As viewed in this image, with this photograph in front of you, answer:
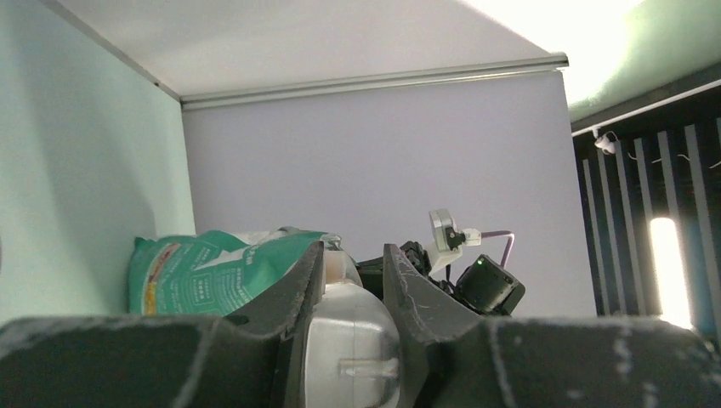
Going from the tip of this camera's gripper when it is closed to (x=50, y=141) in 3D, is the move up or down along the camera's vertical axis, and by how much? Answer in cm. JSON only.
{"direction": "up", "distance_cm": 8.9}

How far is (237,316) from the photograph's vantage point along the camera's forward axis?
3.04 inches

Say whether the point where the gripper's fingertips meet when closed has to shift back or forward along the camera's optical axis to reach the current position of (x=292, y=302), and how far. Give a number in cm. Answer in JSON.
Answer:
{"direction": "back", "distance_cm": 6.4}

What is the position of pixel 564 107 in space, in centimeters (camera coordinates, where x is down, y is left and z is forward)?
(-25.4, -52.4, 94.5)

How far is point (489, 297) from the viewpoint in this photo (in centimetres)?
44.9

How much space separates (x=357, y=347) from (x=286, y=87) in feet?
2.832

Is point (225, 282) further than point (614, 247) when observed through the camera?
No

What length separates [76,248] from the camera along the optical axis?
0.424m

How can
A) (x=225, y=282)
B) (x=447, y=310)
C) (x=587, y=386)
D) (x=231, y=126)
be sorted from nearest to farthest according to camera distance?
1. (x=587, y=386)
2. (x=447, y=310)
3. (x=225, y=282)
4. (x=231, y=126)

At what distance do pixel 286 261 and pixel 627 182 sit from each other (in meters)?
2.471

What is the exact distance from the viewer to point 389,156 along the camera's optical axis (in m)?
0.907

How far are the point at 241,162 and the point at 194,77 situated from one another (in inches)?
8.40

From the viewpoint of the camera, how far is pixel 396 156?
90.8 centimetres

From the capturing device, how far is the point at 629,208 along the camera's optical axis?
2171 millimetres

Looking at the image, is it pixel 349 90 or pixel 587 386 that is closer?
pixel 587 386

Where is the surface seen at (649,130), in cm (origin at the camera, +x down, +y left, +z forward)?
(-40.9, -157.3, 198.7)

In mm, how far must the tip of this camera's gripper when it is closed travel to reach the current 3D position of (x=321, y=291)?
45

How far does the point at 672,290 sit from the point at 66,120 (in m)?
2.576

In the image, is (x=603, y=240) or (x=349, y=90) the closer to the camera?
(x=349, y=90)

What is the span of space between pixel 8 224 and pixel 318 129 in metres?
0.633

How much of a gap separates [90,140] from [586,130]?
2.567 m

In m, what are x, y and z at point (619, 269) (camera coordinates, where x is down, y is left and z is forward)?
(0.407, -1.608, 2.271)

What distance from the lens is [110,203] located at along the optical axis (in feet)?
1.636

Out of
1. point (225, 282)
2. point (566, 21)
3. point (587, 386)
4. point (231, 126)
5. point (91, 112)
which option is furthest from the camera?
point (231, 126)

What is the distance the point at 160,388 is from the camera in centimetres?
3.1

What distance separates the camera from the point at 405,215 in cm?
90.5

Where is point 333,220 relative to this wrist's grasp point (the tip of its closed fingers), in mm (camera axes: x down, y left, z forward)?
(20, 69, 743)
